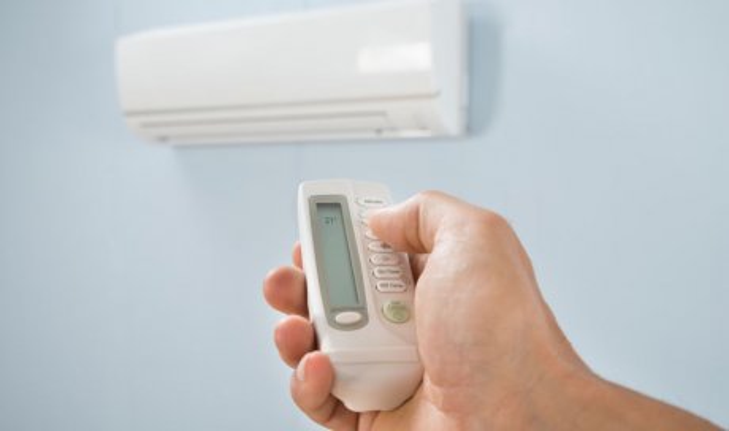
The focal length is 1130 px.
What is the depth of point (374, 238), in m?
0.597
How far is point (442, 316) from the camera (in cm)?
54.7
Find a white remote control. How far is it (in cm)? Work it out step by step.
Pixel: (358, 295)
Opposite edges: (330, 181), (387, 409)
Apparent span = √((387 − 330)² + (409 − 181)²) = 235 px
Actual span ≈ 11.9 cm
Distance = focal length × actual span ÷ apparent span = 1130 × 11.9 ÷ 235 = 57.2 cm
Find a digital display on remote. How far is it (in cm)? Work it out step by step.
Pixel: (335, 257)
Opposite edges: (327, 203), (344, 308)
Apparent span = √((344 − 327)² + (308 − 203)²) = 106 px
Actual span ≈ 5.5 cm
Distance = focal length × actual span ÷ apparent span = 1130 × 5.5 ÷ 106 = 58.6 cm
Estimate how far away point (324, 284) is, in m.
0.572
